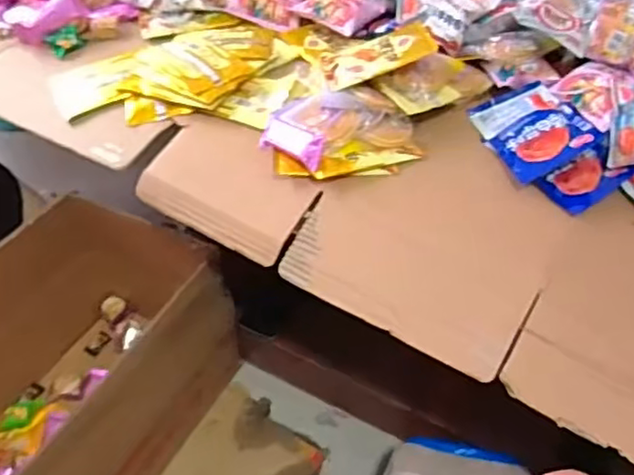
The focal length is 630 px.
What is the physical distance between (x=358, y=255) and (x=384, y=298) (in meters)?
0.060

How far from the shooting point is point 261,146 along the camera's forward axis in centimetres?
80.9

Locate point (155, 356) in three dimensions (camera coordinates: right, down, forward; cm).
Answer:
(-20.6, 15.2, 87.8)

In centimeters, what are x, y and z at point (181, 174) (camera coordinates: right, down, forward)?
(-16.7, -8.1, 82.3)

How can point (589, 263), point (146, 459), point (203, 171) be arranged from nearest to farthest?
1. point (589, 263)
2. point (203, 171)
3. point (146, 459)

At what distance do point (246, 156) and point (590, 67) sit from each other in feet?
1.592

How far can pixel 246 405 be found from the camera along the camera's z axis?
3.659 feet

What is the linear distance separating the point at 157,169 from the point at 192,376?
0.320 meters

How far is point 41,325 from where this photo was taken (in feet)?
3.409

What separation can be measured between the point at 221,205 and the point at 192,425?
0.413 metres

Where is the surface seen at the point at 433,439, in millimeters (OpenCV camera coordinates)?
(177, 301, 956)

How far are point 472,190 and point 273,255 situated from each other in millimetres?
259

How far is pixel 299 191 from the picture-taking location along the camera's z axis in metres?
0.780

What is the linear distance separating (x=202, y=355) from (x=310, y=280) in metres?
0.310

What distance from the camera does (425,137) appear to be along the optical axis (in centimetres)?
82.1

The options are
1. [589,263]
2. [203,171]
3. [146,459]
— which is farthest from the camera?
[146,459]

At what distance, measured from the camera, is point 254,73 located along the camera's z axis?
915 millimetres

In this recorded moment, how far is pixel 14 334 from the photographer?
101.5 cm

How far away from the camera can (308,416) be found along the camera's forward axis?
43.68 inches

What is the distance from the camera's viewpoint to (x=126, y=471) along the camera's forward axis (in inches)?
36.07

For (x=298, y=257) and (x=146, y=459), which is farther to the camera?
(x=146, y=459)

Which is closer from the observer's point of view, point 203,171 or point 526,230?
point 526,230

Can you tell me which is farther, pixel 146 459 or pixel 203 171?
pixel 146 459
